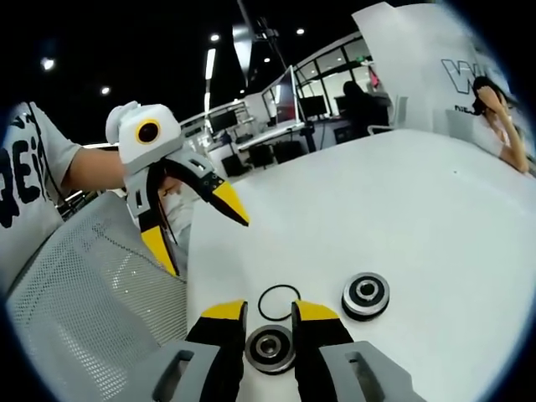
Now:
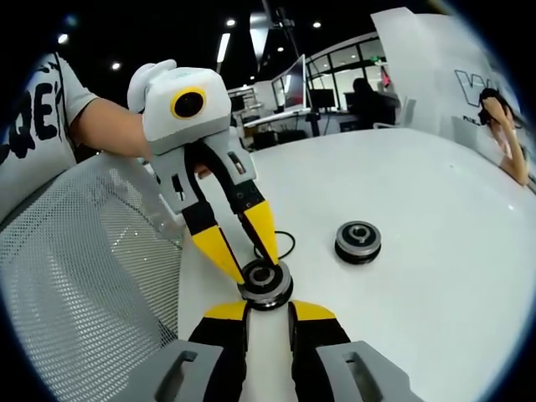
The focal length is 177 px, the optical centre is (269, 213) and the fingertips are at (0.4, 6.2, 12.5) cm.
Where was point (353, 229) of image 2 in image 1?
[360, 285]
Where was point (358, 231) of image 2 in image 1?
[365, 287]
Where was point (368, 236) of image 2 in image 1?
[375, 292]
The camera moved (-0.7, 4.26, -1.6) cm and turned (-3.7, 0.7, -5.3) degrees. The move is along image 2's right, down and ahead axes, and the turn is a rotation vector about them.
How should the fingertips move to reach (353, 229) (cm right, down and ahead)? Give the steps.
Same point in image 1: (360, 285)
Lens distortion: too large to triangulate
Depth by eye ≈ 14.5 cm
Right of the camera ≈ 7.4 cm
Down from the camera ≈ 1.4 cm
From the fingertips = (right, down, depth) − fingertips = (7.4, 1.4, 14.5) − (0.4, 6.2, 12.5) = (7.0, -4.8, 2.0) cm
Between the fingers? no
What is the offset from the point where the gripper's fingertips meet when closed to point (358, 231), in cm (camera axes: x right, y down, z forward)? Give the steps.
Same point in image 1: (365, 287)
Lens distortion: too large to triangulate
Depth by eye ≈ 14.4 cm
Right of the camera ≈ 7.9 cm
Down from the camera ≈ 1.6 cm
From the fingertips = (right, down, depth) − fingertips = (7.9, 1.6, 14.4) − (0.4, 6.2, 12.5) = (7.5, -4.6, 1.9) cm
Between the fingers? no
